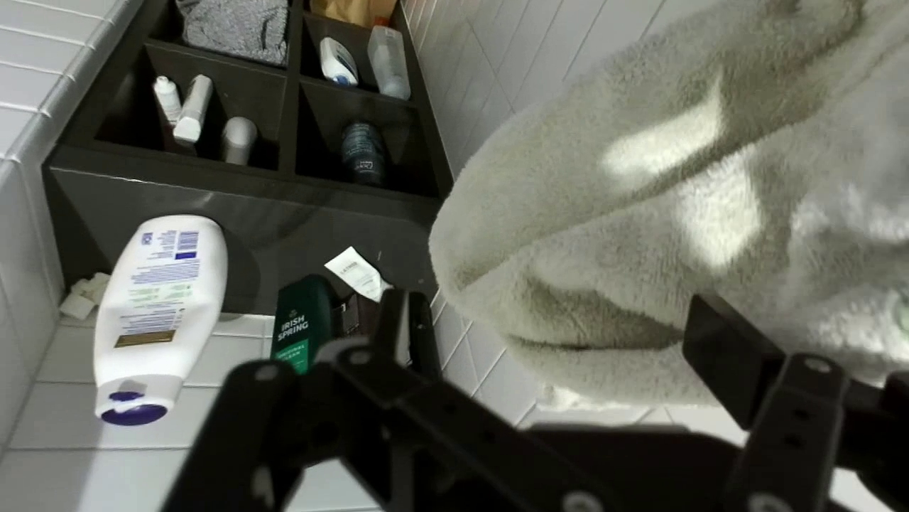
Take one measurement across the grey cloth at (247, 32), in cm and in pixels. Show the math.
True size ≈ 16.4 cm
Edge pixels: (184, 32), (285, 32)
Size in the image = 285 − 184 = 101 px
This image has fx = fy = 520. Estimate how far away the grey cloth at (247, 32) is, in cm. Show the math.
Depth = focal length × true size / size in the image = 520 × 16.4 / 101 = 84.4 cm
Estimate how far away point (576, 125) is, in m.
0.234
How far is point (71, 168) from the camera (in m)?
0.506
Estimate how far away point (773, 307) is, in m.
0.151
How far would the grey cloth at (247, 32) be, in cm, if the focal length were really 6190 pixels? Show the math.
Depth = focal length × true size / size in the image = 6190 × 16.4 / 101 = 1005.1 cm
